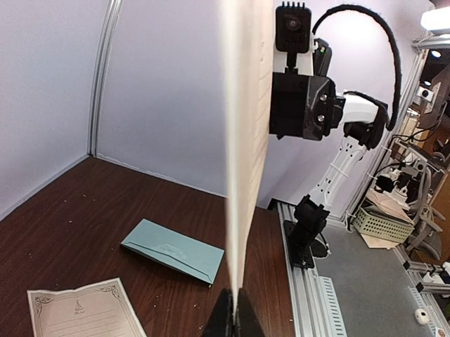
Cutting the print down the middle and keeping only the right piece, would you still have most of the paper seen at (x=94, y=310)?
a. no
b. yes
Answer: a. no
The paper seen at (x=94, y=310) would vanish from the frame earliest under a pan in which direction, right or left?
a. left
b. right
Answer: b. right
